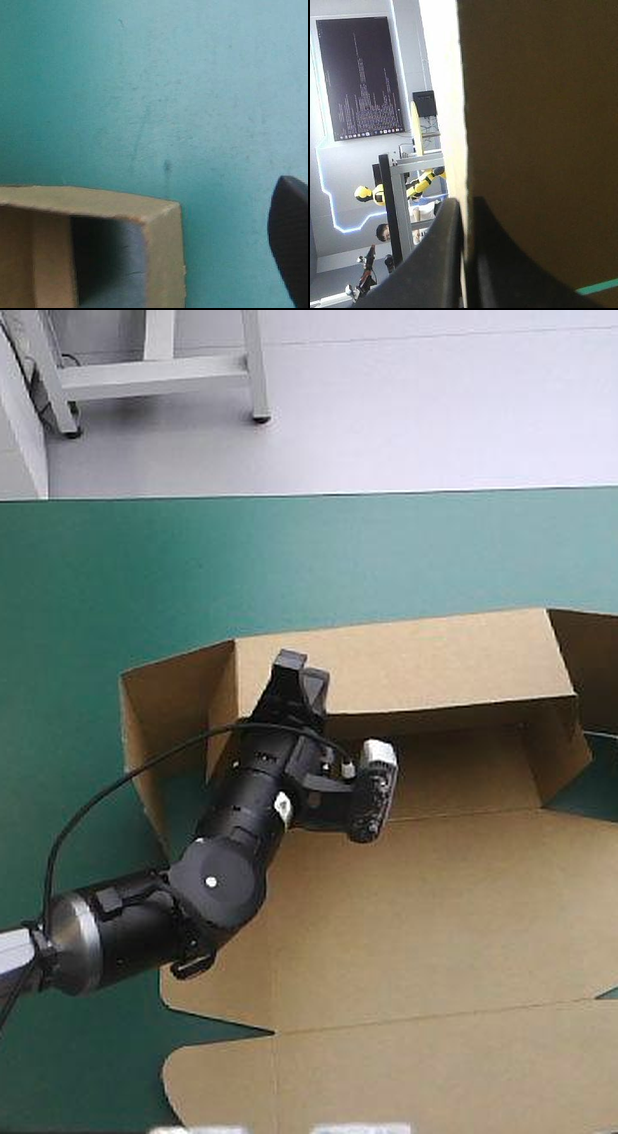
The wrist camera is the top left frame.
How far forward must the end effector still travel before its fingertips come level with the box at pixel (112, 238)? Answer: Approx. 0.18 m.
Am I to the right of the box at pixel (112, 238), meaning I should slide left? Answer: Yes.
